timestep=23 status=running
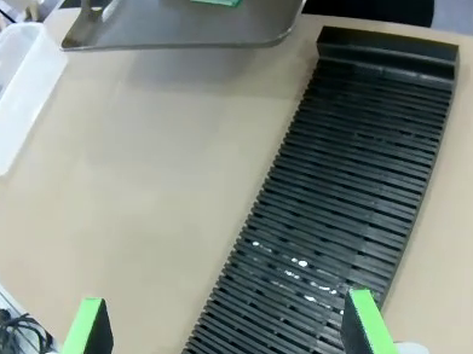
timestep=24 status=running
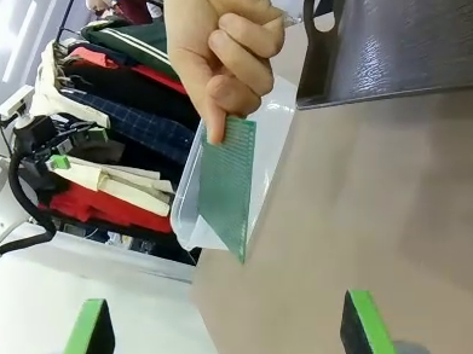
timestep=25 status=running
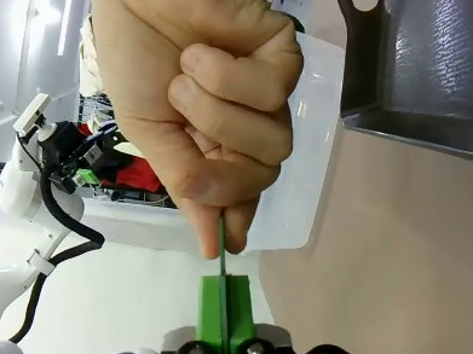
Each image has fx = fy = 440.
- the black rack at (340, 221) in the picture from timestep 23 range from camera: 45.6 cm.
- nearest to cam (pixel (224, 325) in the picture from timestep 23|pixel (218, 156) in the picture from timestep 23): Pixel (224, 325) in the picture from timestep 23.
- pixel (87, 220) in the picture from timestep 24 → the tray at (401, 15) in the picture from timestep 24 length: 194.8 cm.
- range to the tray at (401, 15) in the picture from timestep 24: 35.5 cm.
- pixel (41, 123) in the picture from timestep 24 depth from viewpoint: 72.4 cm.
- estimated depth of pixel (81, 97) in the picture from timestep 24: 176.2 cm.
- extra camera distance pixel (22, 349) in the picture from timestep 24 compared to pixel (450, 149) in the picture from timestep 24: 121.2 cm.
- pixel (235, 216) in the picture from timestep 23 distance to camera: 54.0 cm.
